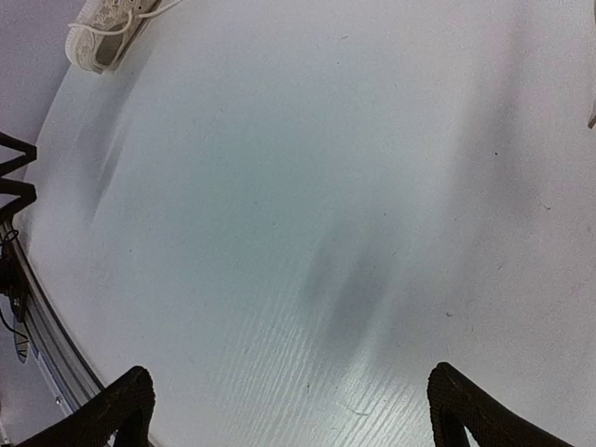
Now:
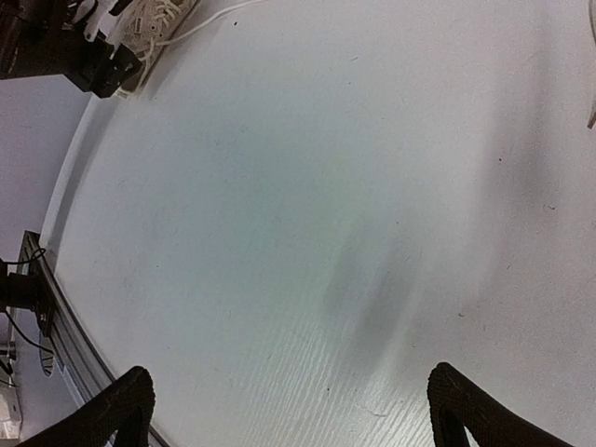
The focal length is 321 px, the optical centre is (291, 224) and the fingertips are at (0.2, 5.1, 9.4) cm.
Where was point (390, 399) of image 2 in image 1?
[373, 397]
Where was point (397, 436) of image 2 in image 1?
[379, 435]
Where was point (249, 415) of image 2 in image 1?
[226, 410]
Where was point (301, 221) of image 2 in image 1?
[281, 207]
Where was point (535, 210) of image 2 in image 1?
[530, 210]
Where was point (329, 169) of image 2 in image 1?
[312, 154]
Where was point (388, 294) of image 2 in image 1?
[372, 289]
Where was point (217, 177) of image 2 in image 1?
[194, 158]
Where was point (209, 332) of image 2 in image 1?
[184, 323]
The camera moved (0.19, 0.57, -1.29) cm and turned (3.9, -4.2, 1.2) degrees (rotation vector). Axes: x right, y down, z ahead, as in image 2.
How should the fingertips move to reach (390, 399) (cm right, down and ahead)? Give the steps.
Same point in image 1: (373, 397)
Lens distortion: large, but it mostly cancels out here
Without the rotation = (373, 397) rotated by (-3.9, 4.2, -1.2) degrees = (407, 429)
Parallax in y = 429 - 399 = 30 px
Pixels from centre = 429 - 224 = 205 px
Depth = (focal length * move down - pixels from centre * move ahead) / parallax = (321 * 0.57 - 205 * (-1.29)) / 30 = (182.97 - (-264.45)) / 30 = 447.42 / 30 = 14.9 cm
Right of the camera ~ 5.3 cm
Down from the camera ~ 9.4 cm
From the fingertips = (right, down, depth) - fingertips = (5.3, 9.4, 14.9) - (0.2, 5.1, 9.4) = (5.1, 4.3, 5.5) cm
Between the fingers? no
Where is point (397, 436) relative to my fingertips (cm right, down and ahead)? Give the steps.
Same point in image 1: (379, 435)
Lens distortion: large, but it mostly cancels out here
Without the rotation = (379, 435) rotated by (-3.9, 4.2, -1.2) degrees = (415, 471)
Parallax in y = 471 - 436 = 35 px
Pixels from centre = 471 - 224 = 247 px
Depth = (focal length * move down - pixels from centre * move ahead) / parallax = (321 * 0.57 - 247 * (-1.29)) / 35 = (182.97 - (-318.63)) / 35 = 501.6 / 35 = 14.3 cm
Right of the camera ~ 5.8 cm
Down from the camera ~ 11.6 cm
From the fingertips = (right, down, depth) - fingertips = (5.8, 11.6, 14.3) - (0.2, 5.1, 9.4) = (5.6, 6.5, 4.9) cm
Between the fingers? no
